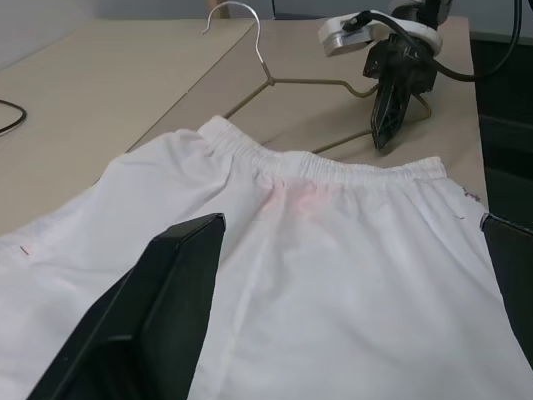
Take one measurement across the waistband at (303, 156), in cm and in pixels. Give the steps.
True span ≈ 22.2 cm
Edge pixels: (204, 138), (424, 179)
Span in pixels = √((424 - 204)² + (179 - 138)²) = 224 px
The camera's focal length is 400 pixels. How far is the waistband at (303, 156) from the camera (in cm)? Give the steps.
Distance from the camera = focal length × true span / span in pixels = 400 × 22.2 / 224 = 39.6 cm
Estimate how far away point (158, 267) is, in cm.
7.1
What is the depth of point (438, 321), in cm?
26.1
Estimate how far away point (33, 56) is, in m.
0.759
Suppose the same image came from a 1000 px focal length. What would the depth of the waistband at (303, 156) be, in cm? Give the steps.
Distance from the camera = focal length × true span / span in pixels = 1000 × 22.2 / 224 = 99.1 cm
